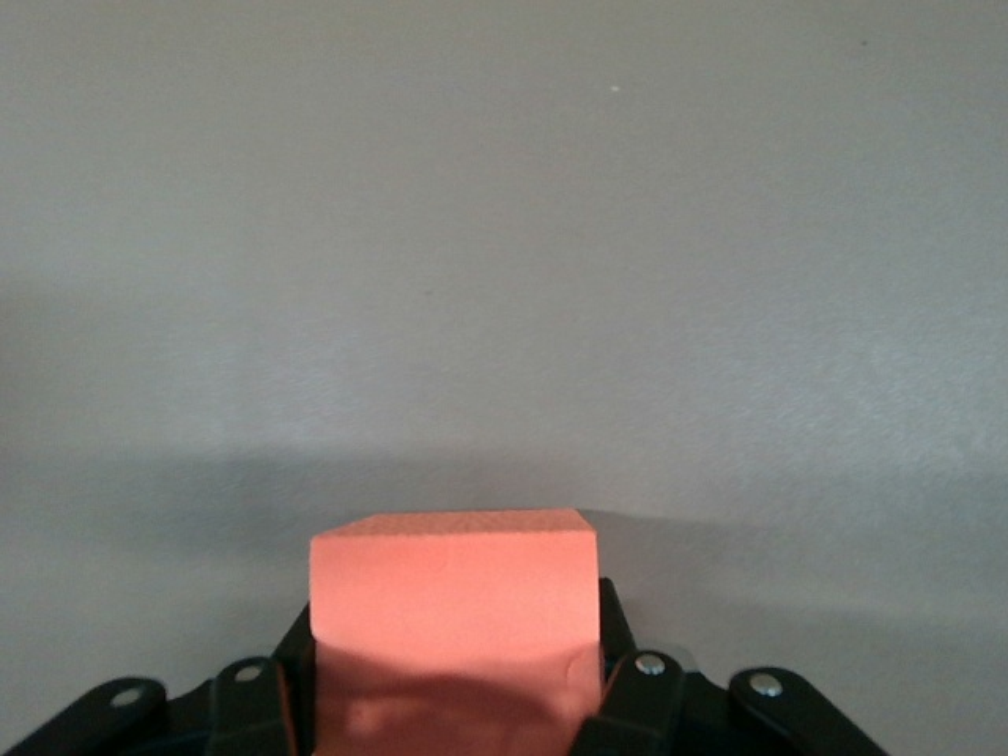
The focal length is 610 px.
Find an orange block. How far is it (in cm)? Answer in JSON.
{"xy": [457, 618], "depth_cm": 12.1}
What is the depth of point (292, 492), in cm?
20.3
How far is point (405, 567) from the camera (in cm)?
12.3
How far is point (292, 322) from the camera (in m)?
0.209
